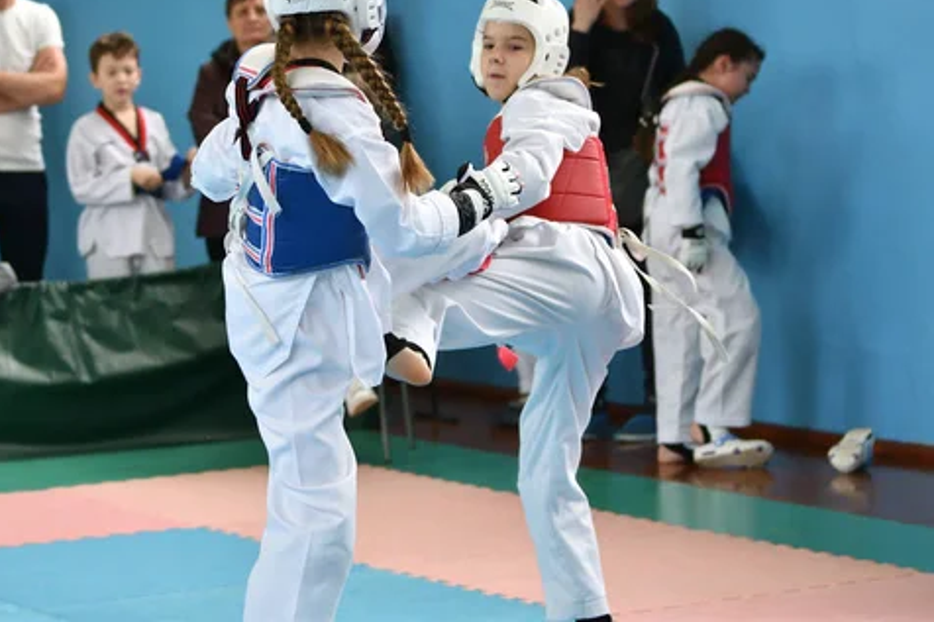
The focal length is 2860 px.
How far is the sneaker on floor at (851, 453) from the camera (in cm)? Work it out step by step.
Opposite edges: (827, 451), (873, 451)
True span ≈ 17.2 cm
Span in the image = 873 - 827 = 46 px
Distance from the camera = focal length × true span / span in the image = 2860 × 17.2 / 46 = 1069.4 cm
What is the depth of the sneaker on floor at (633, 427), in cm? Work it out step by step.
Opposite edges: (613, 433), (655, 433)
True span ≈ 17.5 cm
Span in the image = 655 - 613 = 42 px
Distance from the camera = focal length × true span / span in the image = 2860 × 17.5 / 42 = 1191.7 cm
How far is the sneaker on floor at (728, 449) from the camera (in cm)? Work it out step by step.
Opposite edges: (693, 451), (773, 451)
True span ≈ 30.9 cm
Span in the image = 773 - 693 = 80 px
Distance from the camera = focal length × true span / span in the image = 2860 × 30.9 / 80 = 1104.7 cm
